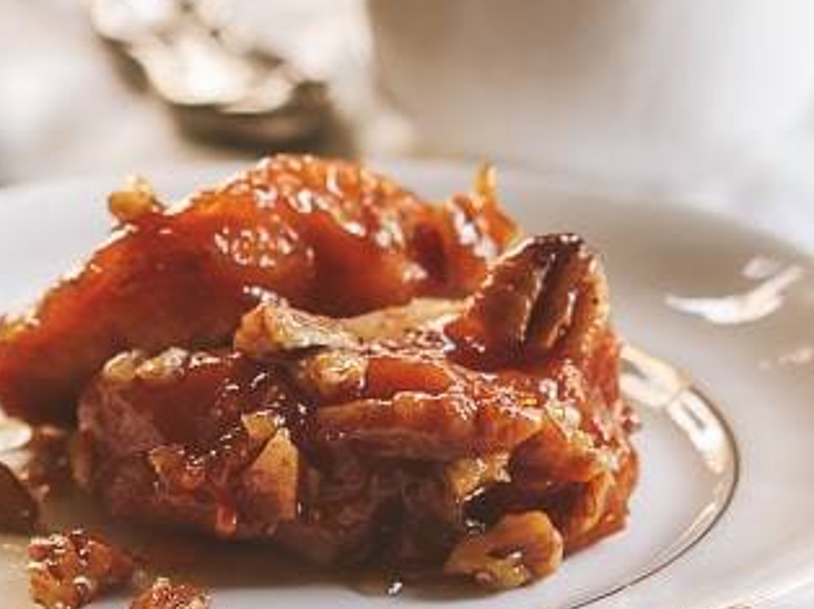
Ranking the silver spoon and the chopped pecan piece near x=537, y=304 by depth, the farther comes out as the silver spoon.
In this image, the depth of the caramelized bread chunk near x=234, y=270 is roughly 492 mm.
Ranking the point at x=317, y=576 and the point at x=789, y=185 by depth, the farther comes out as the point at x=789, y=185.
The camera is separated from the point at x=53, y=377 by 501 mm.
